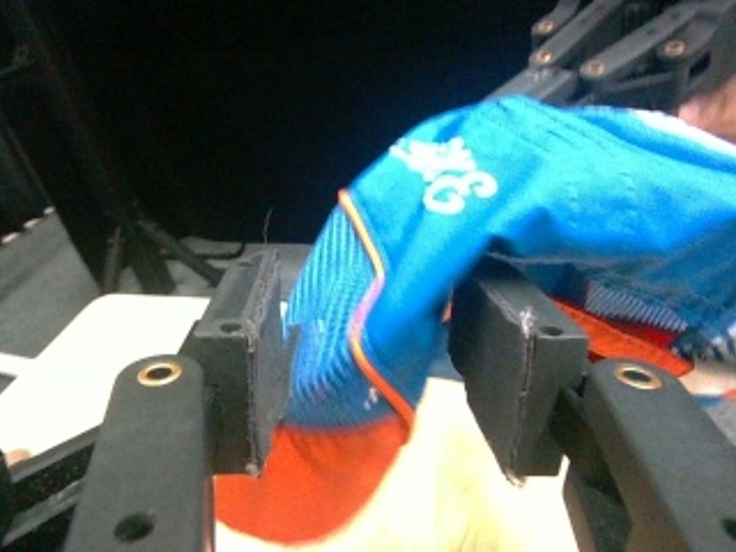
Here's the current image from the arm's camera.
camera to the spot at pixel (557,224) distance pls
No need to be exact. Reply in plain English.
It's roughly 11 cm from the lens.
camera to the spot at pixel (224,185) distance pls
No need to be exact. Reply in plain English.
It's roughly 157 cm from the lens.
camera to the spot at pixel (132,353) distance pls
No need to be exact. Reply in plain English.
It's roughly 52 cm from the lens.
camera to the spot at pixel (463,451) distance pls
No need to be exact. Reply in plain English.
It's roughly 38 cm from the lens.
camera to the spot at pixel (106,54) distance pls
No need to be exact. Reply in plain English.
It's roughly 135 cm from the lens.
